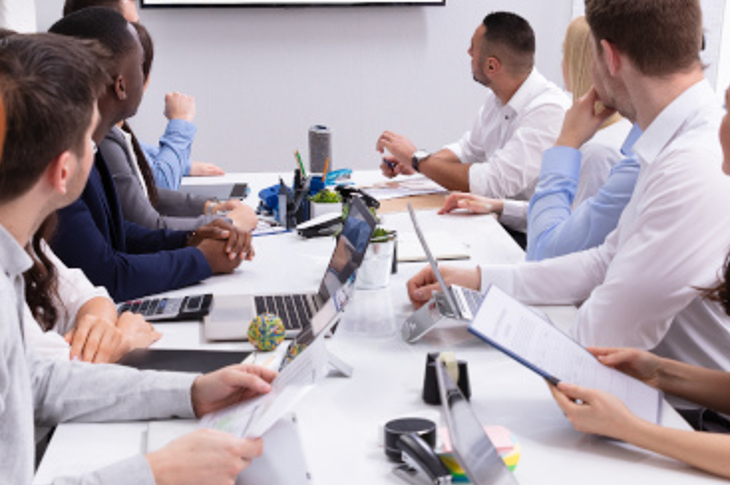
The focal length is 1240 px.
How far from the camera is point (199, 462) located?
1517 mm

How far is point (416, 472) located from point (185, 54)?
4.61 m

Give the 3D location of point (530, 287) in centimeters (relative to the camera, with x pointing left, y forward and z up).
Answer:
(-37, 279, -10)

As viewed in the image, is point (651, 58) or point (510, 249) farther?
point (510, 249)

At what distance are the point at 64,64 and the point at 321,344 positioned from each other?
0.55 metres

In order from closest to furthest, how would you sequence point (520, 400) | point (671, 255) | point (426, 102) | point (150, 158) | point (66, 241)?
point (520, 400), point (671, 255), point (66, 241), point (150, 158), point (426, 102)

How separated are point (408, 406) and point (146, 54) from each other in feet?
7.31

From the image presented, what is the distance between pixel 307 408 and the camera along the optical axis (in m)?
1.94

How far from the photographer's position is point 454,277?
8.97 ft

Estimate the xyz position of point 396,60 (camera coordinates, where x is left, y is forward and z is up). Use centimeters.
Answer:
(-16, 613, 90)

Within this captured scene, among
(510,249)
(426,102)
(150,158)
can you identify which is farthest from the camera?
(426,102)

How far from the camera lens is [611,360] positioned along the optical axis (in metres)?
2.03

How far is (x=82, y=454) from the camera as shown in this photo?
176 cm

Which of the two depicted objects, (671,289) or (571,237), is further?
(571,237)

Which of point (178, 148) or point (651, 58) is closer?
point (651, 58)

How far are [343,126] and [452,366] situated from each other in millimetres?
4542

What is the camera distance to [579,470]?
5.42ft

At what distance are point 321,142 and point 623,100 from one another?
5.41 feet

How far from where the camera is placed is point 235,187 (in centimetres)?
424

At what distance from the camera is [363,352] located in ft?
7.38

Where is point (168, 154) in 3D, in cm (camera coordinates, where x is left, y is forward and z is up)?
(68, 435, 31)

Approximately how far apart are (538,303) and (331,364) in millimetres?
834

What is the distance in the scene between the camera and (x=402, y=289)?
271 centimetres
